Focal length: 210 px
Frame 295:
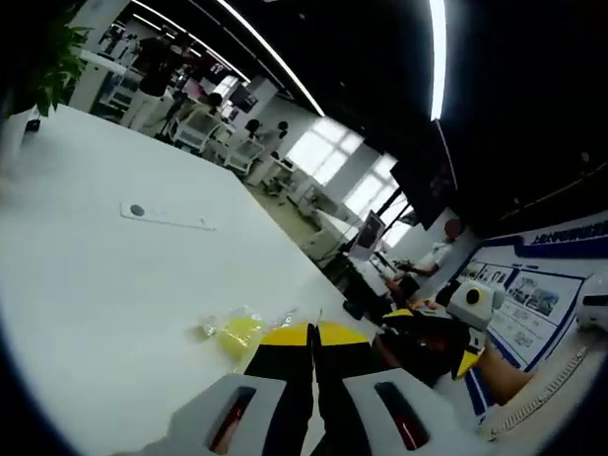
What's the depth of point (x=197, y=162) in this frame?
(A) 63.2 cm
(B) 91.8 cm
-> B
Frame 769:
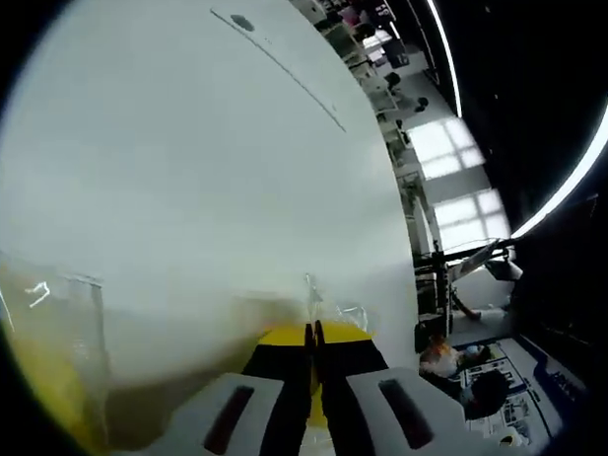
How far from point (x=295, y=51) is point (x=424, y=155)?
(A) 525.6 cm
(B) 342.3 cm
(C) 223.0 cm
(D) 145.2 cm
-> A
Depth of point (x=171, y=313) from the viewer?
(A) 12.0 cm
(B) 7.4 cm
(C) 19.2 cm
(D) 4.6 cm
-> B
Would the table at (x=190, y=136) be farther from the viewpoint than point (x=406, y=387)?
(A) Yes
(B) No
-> A
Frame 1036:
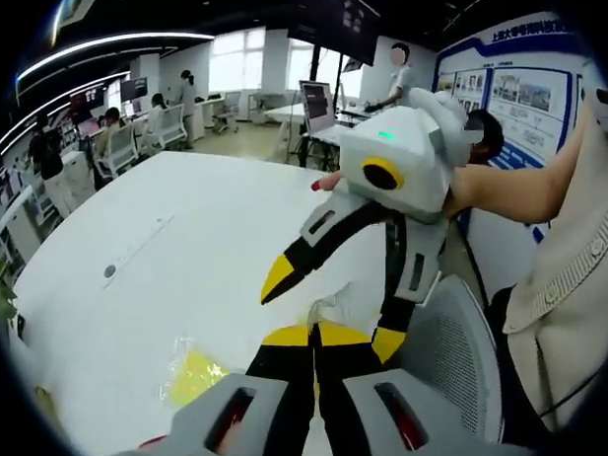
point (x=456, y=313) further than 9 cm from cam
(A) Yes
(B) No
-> A
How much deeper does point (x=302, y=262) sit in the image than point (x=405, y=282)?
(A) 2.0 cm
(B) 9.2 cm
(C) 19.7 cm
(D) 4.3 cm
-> D
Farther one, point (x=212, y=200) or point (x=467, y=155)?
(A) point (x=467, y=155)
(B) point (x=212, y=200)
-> B
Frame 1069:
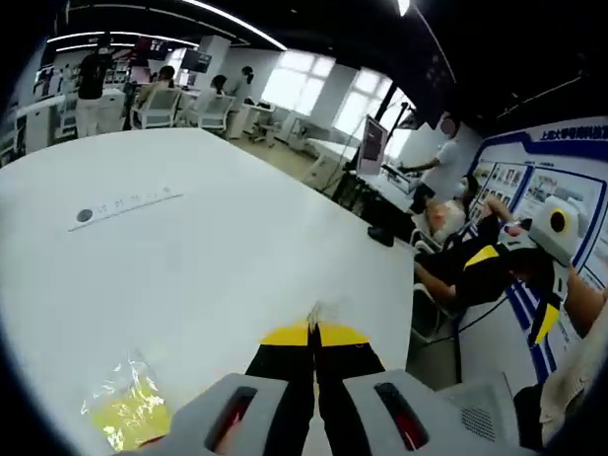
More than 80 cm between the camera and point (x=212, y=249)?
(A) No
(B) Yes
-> A
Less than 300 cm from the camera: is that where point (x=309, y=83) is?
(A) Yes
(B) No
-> B
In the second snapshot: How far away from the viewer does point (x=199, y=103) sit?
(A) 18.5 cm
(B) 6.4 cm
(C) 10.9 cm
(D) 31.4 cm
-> C
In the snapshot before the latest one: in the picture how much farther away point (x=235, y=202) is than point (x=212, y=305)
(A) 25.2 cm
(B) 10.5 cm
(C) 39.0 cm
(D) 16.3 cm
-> A
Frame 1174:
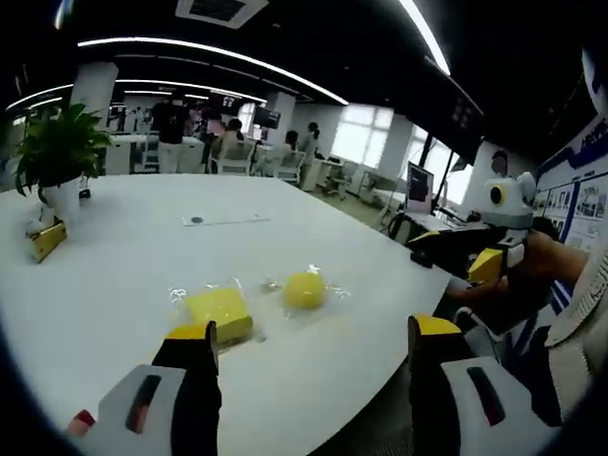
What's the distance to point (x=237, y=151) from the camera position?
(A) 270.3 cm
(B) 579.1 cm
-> A
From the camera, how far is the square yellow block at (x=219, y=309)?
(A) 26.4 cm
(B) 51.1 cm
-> A
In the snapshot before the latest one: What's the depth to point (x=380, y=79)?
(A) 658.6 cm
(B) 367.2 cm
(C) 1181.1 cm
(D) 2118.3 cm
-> B
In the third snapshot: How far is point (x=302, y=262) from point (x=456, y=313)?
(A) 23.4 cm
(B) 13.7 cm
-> A
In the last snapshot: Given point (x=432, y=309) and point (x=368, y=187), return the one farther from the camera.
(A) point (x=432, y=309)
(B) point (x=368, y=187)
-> B
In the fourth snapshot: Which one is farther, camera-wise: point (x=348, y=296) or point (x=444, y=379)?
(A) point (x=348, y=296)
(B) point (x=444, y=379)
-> B
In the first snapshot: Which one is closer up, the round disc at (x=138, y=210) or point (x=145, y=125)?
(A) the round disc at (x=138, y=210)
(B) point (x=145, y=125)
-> A
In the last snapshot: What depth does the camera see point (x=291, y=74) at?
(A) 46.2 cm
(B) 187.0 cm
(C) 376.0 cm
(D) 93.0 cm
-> C
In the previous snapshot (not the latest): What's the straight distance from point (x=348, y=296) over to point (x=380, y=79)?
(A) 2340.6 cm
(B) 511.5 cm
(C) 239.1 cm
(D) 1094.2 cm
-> B
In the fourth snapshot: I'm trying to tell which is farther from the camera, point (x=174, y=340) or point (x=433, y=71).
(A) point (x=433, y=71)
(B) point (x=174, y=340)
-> A
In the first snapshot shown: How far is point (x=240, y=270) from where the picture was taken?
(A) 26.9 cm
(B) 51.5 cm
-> B
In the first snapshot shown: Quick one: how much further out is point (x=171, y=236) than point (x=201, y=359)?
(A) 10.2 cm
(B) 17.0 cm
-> B
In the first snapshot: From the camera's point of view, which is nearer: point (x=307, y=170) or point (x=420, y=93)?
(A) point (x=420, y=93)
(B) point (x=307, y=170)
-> A
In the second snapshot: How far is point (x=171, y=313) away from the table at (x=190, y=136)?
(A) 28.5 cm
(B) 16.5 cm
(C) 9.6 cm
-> C
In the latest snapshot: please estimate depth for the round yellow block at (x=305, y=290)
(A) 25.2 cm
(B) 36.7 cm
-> B
